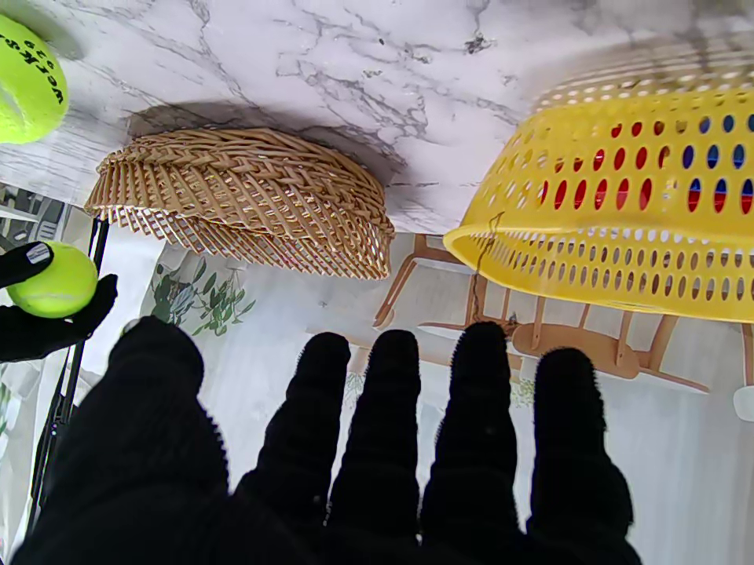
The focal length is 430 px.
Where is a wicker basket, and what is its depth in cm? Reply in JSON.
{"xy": [250, 195], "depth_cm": 27.3}
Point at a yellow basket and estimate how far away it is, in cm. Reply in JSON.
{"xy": [675, 202], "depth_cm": 14.0}
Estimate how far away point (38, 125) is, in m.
0.23
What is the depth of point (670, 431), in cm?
59.7
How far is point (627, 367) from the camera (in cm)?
62.6
